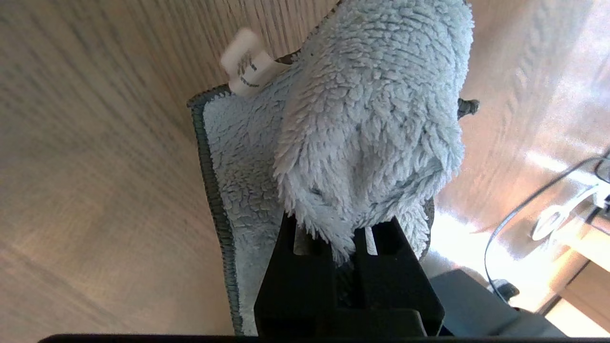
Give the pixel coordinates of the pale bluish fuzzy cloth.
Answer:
(362, 118)

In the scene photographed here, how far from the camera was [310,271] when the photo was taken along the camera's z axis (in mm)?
82

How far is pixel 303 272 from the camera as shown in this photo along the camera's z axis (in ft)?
0.269

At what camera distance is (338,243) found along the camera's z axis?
9.2cm
